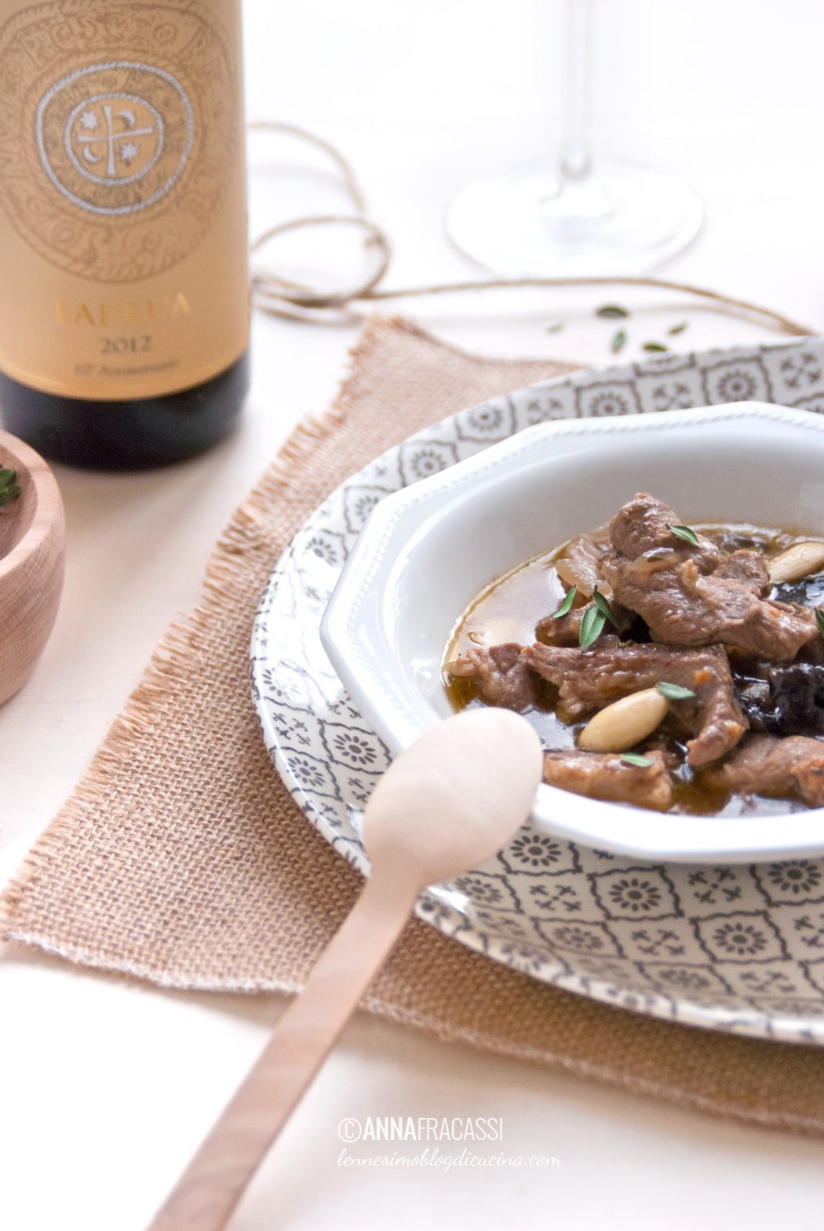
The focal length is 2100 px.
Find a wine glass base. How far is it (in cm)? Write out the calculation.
Location: (574, 222)
Endpoints: (446, 227), (702, 214)
Span in pixels = sqrt((702 - 446)^2 + (227 - 214)^2) = 256 px
Physical span: about 8.7 cm
Depth = focal length * physical span / span in pixels = 2100 * 8.7 / 256 = 71.4 cm
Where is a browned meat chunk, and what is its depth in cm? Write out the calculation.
Location: (646, 671)
Endpoints: (525, 657), (741, 713)
Span in pixels = sqrt((741 - 525)^2 + (713 - 657)^2) = 223 px
Physical span: about 5.0 cm
Depth = focal length * physical span / span in pixels = 2100 * 5.0 / 223 = 47.1 cm
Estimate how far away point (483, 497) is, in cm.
50.8
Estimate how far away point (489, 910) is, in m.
0.439
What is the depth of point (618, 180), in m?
0.744
